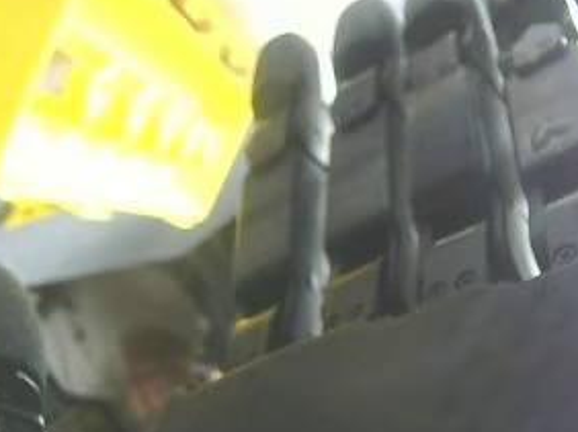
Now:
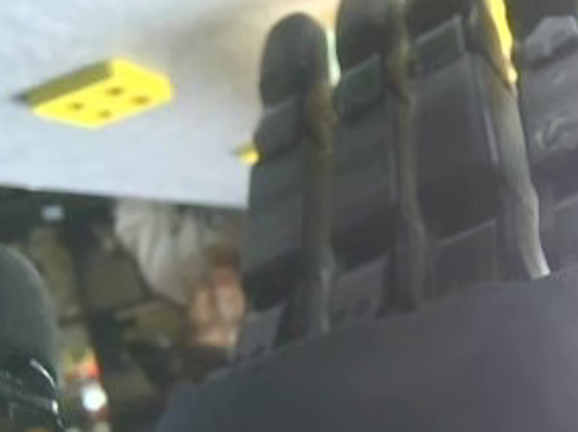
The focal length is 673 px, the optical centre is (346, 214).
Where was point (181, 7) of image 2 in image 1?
out of view
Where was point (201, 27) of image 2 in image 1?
out of view
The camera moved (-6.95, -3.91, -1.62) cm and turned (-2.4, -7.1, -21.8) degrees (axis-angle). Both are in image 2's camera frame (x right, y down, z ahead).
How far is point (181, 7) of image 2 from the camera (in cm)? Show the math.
In image 1: out of view, so can't triangulate
Depth by eye ≈ 23.4 cm
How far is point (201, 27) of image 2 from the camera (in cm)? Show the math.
In image 1: out of view, so can't triangulate
Depth by eye ≈ 25.4 cm
